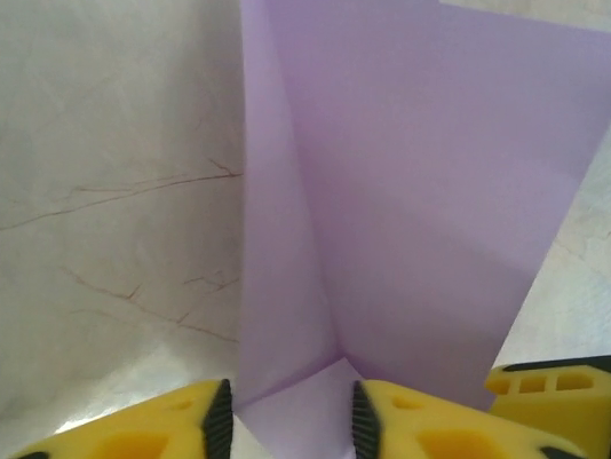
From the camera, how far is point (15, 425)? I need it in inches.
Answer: I'd estimate 3.5 in.
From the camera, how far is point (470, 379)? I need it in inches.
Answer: I'd estimate 5.0 in.
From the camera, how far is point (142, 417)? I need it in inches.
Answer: I'd estimate 2.8 in.
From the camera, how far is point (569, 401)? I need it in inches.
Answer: I'd estimate 5.2 in.
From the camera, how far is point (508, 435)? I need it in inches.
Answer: I'd estimate 2.7 in.
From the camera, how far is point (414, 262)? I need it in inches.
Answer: I'd estimate 4.7 in.
